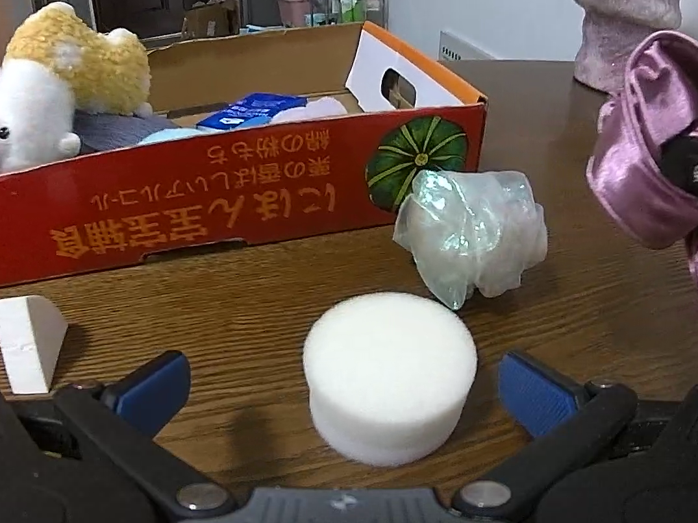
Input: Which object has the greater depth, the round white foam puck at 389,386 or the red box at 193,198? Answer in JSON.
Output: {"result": "red box"}
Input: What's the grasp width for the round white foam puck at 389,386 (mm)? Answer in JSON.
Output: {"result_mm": 56}
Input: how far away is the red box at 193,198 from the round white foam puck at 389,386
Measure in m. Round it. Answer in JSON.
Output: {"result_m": 0.14}
